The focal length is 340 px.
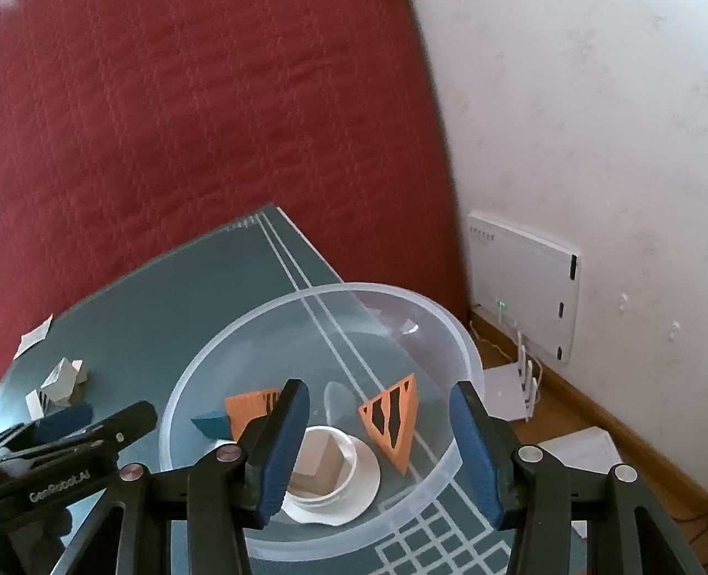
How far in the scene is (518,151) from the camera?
2.220 ft

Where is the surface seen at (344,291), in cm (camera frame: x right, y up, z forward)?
(-0.8, -0.4, 30.5)

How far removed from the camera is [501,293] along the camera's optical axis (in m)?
0.956

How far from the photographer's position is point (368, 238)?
0.913 metres

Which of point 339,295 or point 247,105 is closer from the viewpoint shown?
point 339,295

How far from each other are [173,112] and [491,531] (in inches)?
33.27

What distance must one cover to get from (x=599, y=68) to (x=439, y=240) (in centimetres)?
68.7

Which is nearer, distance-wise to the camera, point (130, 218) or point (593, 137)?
point (593, 137)

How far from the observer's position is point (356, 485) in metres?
0.166

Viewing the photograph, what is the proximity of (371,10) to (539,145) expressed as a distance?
550mm

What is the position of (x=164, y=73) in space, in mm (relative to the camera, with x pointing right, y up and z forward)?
(-427, 473, 563)

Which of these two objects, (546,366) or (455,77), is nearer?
(455,77)

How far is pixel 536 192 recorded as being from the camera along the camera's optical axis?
2.228 ft

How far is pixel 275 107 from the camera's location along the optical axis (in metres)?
0.698

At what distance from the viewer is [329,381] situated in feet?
0.863

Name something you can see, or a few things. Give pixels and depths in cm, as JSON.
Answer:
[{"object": "orange striped wedge", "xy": [393, 421], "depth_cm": 18.0}]

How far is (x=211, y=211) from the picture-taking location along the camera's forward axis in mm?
730

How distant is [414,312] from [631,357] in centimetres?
65.6
